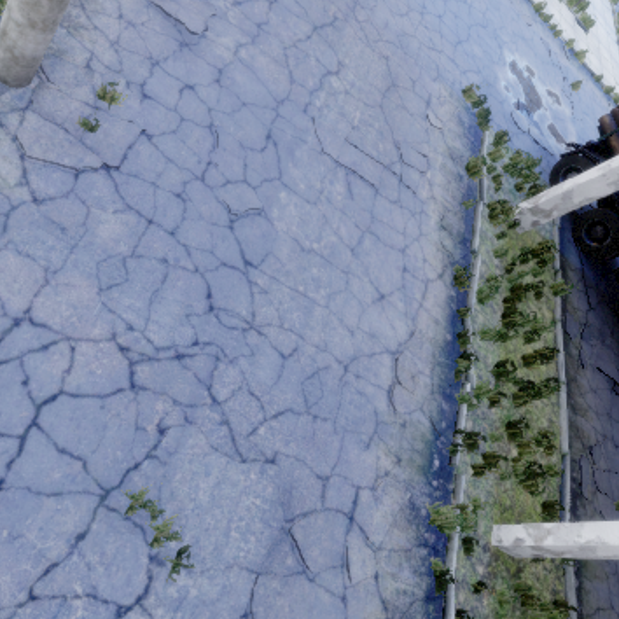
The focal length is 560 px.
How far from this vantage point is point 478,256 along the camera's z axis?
448 inches

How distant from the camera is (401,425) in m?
8.72

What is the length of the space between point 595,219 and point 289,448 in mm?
11203

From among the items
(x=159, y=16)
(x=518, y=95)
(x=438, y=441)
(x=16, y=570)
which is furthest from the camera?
(x=518, y=95)

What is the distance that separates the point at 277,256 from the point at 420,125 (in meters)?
5.68

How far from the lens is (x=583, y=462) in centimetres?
1148

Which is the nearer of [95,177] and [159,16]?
[95,177]

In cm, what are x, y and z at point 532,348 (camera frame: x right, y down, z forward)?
(466, 76, 1178)

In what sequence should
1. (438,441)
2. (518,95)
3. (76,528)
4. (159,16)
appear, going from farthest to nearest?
(518,95)
(438,441)
(159,16)
(76,528)

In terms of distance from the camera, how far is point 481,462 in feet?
31.6

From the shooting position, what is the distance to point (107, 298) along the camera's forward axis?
6.40 m

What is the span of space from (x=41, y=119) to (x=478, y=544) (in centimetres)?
826

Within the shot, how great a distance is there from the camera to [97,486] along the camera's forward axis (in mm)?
5820

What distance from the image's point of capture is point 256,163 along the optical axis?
842cm

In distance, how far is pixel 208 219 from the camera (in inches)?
298

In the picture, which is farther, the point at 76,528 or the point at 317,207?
the point at 317,207

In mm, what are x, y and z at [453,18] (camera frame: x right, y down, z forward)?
(4014, -8122, 14683)

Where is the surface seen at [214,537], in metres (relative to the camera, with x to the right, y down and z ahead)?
(-1.03, 2.42, 6.39)

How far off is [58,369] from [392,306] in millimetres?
5359

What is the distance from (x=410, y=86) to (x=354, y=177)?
3738 millimetres

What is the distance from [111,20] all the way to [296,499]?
6.91 meters

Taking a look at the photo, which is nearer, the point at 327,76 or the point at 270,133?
the point at 270,133

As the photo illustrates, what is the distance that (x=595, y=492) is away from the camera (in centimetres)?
1156
